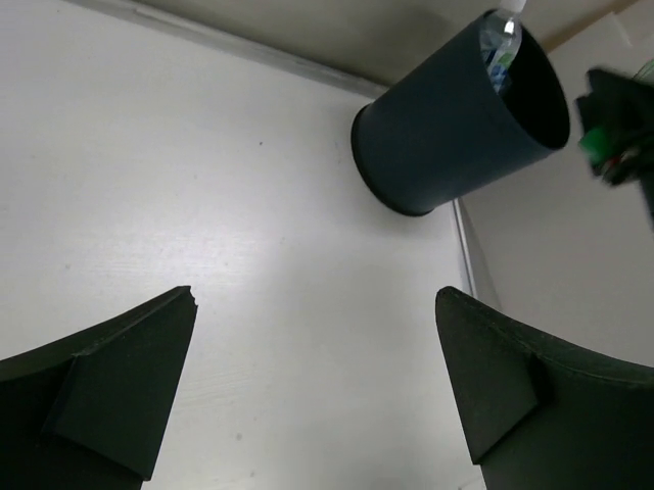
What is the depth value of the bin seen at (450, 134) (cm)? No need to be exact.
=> 55 centimetres from the camera.
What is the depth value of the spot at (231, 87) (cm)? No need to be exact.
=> That's 59 centimetres.
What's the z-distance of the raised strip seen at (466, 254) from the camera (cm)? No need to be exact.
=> Depth: 81 centimetres.
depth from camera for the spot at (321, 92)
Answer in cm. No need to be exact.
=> I'd say 69 centimetres.
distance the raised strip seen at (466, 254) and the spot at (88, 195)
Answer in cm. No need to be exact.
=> My estimate is 66 centimetres.
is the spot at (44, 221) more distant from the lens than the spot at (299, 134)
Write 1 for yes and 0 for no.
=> 0
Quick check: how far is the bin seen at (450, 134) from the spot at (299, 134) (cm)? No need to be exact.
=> Around 23 centimetres.
